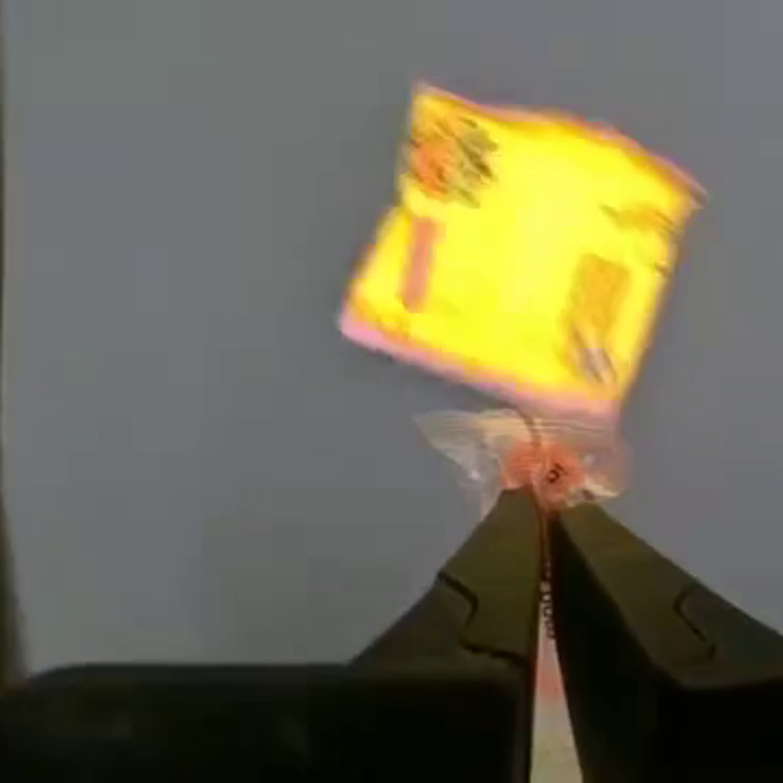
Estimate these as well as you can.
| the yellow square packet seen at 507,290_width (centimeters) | 7.3 |
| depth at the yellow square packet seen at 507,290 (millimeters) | 182 |
